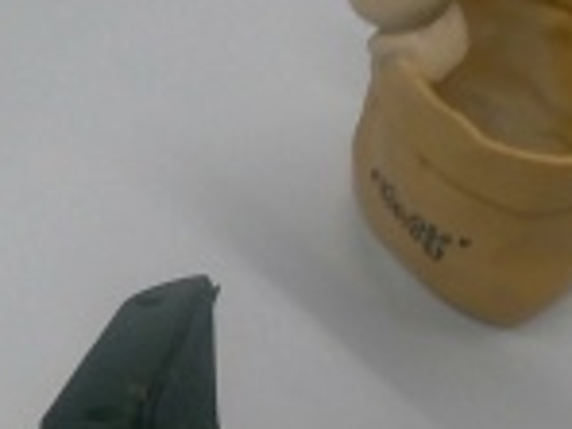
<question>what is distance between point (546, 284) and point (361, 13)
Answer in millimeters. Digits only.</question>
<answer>88</answer>
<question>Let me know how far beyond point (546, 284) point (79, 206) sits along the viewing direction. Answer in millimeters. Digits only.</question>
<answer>59</answer>
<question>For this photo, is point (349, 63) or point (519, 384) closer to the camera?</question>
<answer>point (519, 384)</answer>
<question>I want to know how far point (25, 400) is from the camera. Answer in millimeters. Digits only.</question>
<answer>245</answer>
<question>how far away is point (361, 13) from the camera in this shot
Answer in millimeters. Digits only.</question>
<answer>201</answer>
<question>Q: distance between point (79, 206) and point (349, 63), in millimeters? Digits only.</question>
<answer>110</answer>
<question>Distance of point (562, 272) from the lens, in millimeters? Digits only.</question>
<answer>224</answer>
